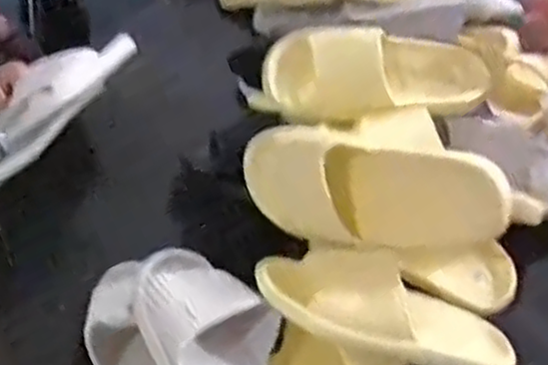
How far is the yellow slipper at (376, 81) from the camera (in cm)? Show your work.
Opposite edges: (262, 81), (489, 71)
True size across the view ≈ 24.1 cm
Size in pixels = √((489 − 262)² + (81 − 71)²) = 227 px
Focal length ≈ 770 px
Distance from the camera = focal length × true size / size in pixels = 770 × 24.1 / 227 = 81.7 cm
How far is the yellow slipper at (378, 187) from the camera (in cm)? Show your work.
Opposite edges: (244, 173), (510, 213)
True size across the view ≈ 25.6 cm
Size in pixels = √((510 − 244)² + (213 − 173)²) = 269 px
Distance from the camera = focal length × true size / size in pixels = 770 × 25.6 / 269 = 73.3 cm
